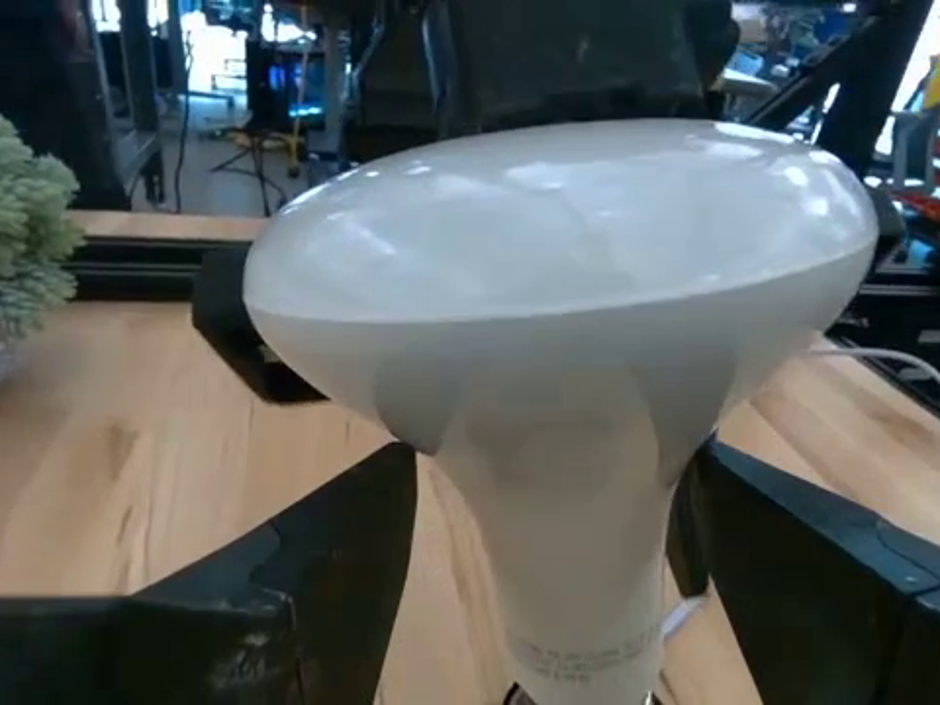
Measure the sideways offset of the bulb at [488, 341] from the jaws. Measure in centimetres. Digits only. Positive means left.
1.2
